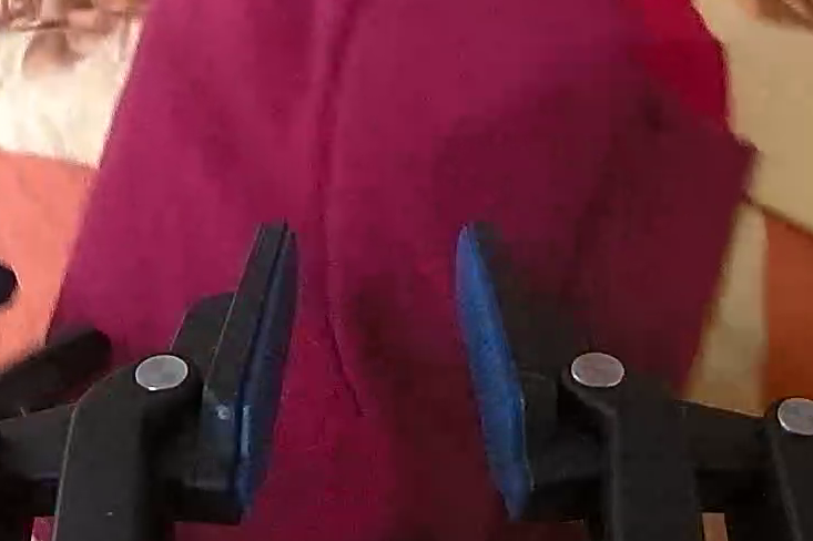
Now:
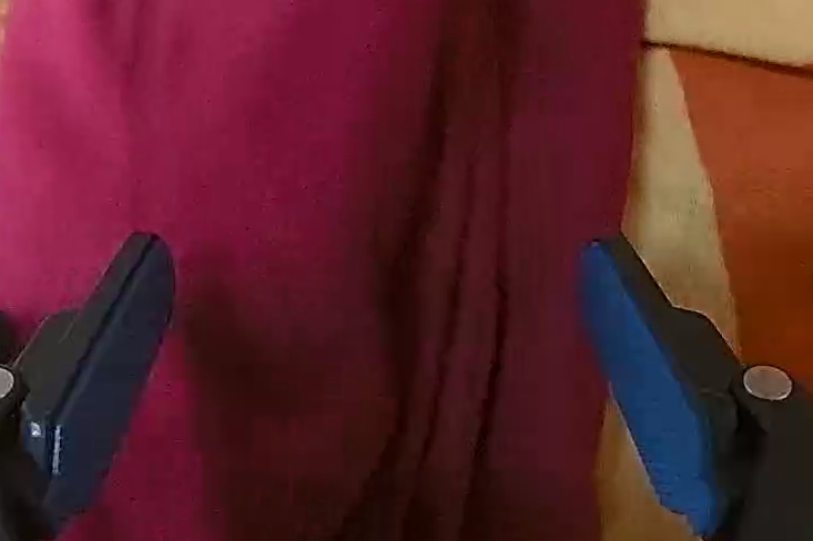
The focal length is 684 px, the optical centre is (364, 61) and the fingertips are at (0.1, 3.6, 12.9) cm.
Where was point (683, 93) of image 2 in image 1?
[765, 255]
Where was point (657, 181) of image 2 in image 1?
[724, 321]
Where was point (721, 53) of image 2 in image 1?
[802, 229]
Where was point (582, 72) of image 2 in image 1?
[689, 213]
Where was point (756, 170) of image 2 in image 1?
[805, 333]
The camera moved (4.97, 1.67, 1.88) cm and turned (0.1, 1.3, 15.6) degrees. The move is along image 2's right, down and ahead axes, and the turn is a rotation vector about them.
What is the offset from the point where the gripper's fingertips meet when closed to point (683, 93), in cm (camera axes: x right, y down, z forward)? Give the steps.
Match in image 1: (765, 255)
Lens distortion: too large to triangulate
Depth by eye ≈ 16.9 cm
Right of the camera ≈ 8.6 cm
Down from the camera ≈ 0.9 cm
Offset = (right, down, depth) - fingertips = (8.6, 0.9, 16.9) - (0.1, 3.6, 12.9) = (8.5, -2.7, 4.0) cm
Between the fingers? no
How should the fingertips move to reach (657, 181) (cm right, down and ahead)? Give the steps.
Match in image 1: (724, 321)
Lens distortion: too large to triangulate
Depth by eye ≈ 16.2 cm
Right of the camera ≈ 7.5 cm
Down from the camera ≈ 3.1 cm
Offset = (right, down, depth) - fingertips = (7.5, 3.1, 16.2) - (0.1, 3.6, 12.9) = (7.4, -0.5, 3.3) cm
Between the fingers? no
